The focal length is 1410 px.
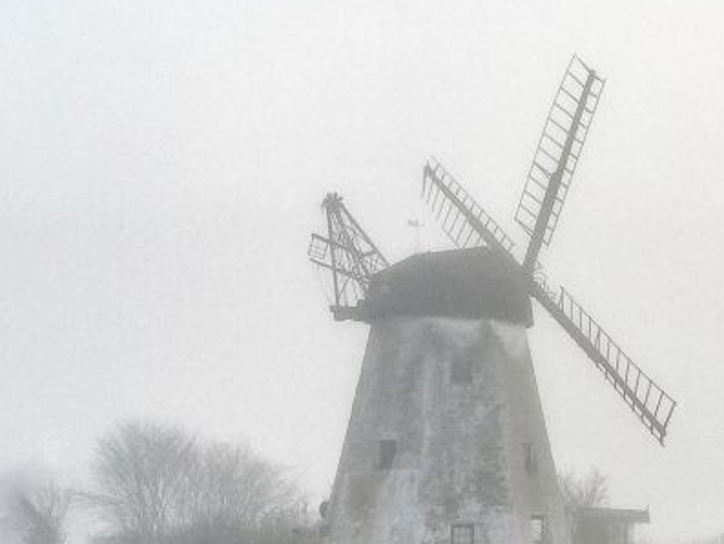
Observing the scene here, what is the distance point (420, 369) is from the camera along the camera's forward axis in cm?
3701

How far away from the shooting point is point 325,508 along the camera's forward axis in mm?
40131

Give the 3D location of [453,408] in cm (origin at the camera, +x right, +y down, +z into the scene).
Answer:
(239, 353, 3665)

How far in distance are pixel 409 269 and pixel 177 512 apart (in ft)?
73.4

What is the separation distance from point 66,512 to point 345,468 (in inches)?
893

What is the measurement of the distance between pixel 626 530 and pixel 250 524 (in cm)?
1353

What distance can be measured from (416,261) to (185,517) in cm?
2196

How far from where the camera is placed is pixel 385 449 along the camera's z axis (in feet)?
122

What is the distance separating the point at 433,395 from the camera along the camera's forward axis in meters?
36.8

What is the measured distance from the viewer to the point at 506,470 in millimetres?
36373

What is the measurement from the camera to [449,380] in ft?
121

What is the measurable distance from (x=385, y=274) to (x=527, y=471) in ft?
21.3

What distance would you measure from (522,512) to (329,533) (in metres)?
5.36

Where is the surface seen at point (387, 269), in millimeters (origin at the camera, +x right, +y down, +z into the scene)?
(724, -56, 38555)

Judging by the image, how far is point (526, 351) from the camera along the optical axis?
38.5 m

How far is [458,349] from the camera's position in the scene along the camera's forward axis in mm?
37019

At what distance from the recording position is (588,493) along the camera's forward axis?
68769mm

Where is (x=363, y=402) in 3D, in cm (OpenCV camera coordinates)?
(9, 351, 3831)
